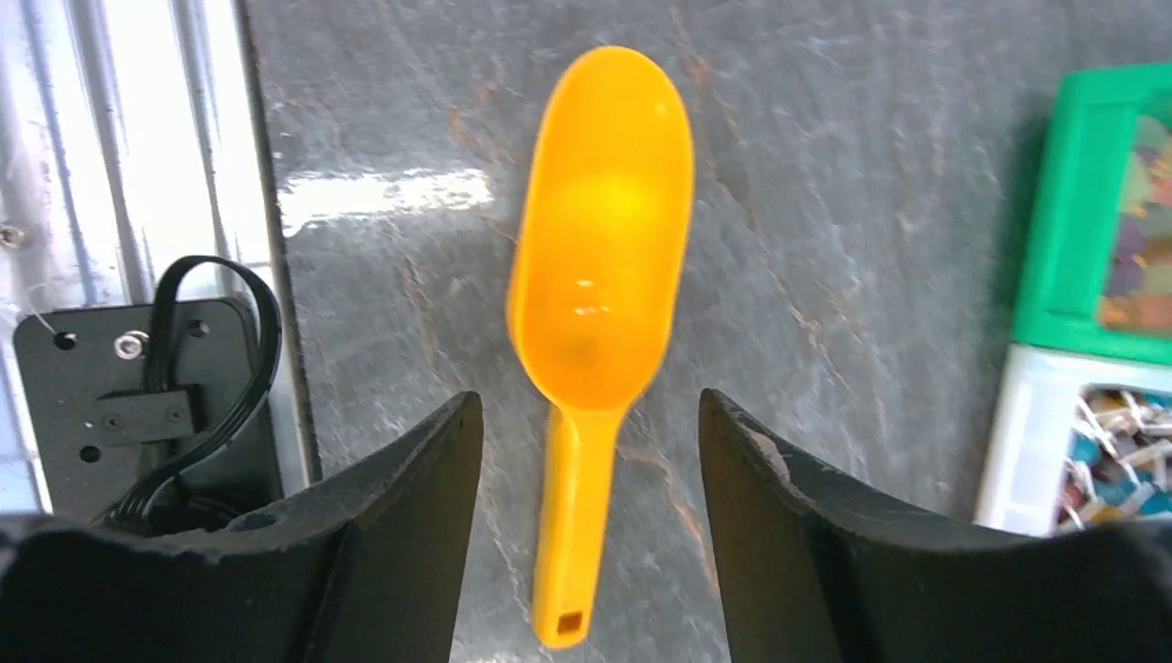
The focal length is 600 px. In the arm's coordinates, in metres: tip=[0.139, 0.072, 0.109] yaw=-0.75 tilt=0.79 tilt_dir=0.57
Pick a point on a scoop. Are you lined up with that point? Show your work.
Scoop: pixel (608, 203)
Where the gripper would land if it went straight down: (547, 366)
Offset right in the image ~ 0.023 m
Offset up in the image ~ 0.056 m
Image right, in the arm's axes = (cos(yaw), sin(yaw)) = (cos(-0.75), sin(-0.75)) = (0.732, -0.682)
Image up, in the arm's axes = (-sin(yaw), cos(yaw)) = (0.682, 0.732)
Move = offset right * image right + offset up * image up = 0.023 * (0.732, -0.682) + 0.056 * (0.682, 0.732) = (0.055, 0.025) m
Goal = tip + move = (0.139, 0.072) + (0.055, 0.025) = (0.194, 0.097) m
Length of the move = sqrt(0.055**2 + 0.025**2) = 0.060 m
Lined up (within 0.02 m)? 0.060 >= 0.02, so no
